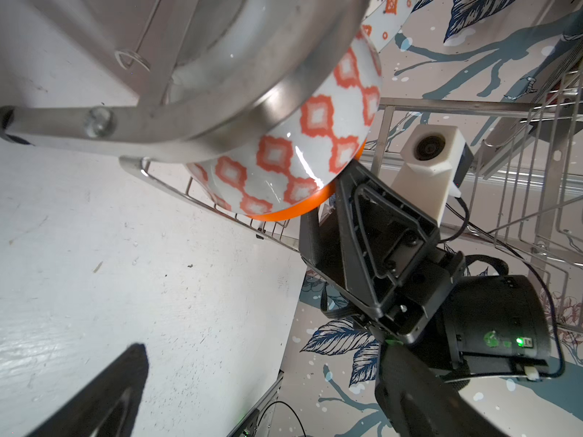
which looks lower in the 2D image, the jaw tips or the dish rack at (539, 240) the jaw tips
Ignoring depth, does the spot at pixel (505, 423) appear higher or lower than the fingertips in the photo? lower
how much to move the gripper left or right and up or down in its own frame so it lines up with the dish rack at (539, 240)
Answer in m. right: 0.295, down: 0.054
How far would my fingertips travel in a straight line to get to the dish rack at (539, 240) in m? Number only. 0.338
